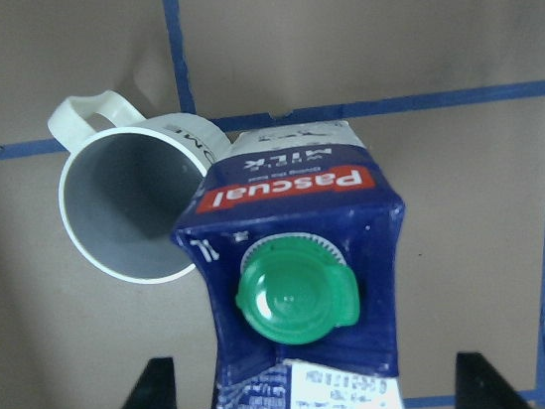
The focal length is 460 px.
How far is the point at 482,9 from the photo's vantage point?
0.28 m

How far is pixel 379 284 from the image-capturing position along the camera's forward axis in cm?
13.4

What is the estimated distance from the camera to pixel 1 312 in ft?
1.21

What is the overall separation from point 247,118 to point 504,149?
0.570 feet

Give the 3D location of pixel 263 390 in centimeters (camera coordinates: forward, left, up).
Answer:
(14.5, 0.3, -5.8)

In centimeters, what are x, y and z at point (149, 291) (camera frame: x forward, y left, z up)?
(35.5, 9.4, -6.6)

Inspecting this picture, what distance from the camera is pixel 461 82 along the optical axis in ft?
0.97

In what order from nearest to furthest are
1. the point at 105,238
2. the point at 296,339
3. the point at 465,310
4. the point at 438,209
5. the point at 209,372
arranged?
the point at 296,339
the point at 105,238
the point at 438,209
the point at 465,310
the point at 209,372

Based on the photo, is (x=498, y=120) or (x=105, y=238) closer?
(x=105, y=238)

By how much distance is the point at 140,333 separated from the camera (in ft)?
1.20

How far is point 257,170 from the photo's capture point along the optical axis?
0.584 feet

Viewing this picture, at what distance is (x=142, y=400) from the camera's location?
0.12 m

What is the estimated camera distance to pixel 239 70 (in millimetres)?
302

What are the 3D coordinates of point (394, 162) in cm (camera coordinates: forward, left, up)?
(31.4, -8.3, 2.9)

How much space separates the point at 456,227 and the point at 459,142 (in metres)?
0.06

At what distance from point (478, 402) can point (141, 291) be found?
277 mm

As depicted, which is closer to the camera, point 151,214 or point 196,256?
point 196,256

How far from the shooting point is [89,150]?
231 millimetres

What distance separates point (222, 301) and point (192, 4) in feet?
0.73

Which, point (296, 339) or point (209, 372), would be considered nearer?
point (296, 339)

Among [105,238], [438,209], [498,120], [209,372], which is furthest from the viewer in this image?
[209,372]

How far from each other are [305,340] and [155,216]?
0.21 meters

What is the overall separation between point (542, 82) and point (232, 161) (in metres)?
0.22
